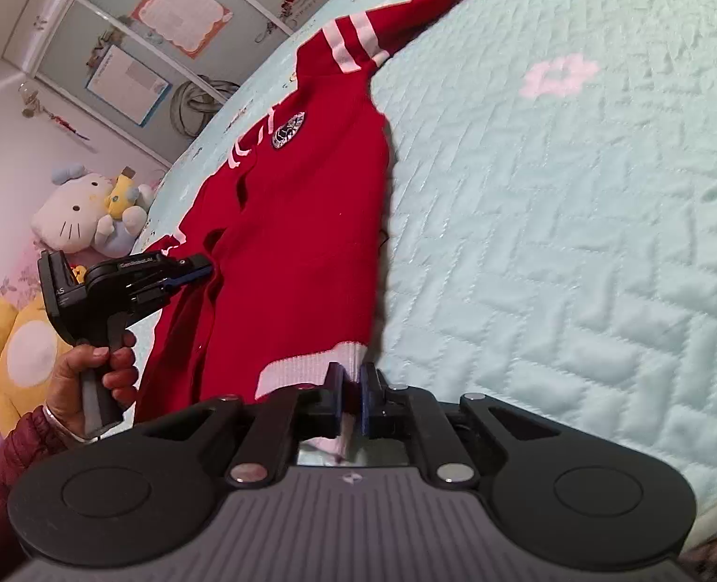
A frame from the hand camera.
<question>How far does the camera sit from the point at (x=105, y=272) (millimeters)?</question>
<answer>That's 256 millimeters.</answer>
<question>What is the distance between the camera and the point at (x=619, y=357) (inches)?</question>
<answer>3.6 inches or so.</answer>
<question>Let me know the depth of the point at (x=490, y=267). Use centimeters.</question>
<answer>Around 14.6 centimeters.</answer>
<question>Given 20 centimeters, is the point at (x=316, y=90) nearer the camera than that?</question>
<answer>No</answer>
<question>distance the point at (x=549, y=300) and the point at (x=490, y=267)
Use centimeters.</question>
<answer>Roughly 3.3 centimeters in a straight line.</answer>
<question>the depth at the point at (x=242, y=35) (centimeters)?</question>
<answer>It's roughly 181.3 centimeters from the lens.</answer>
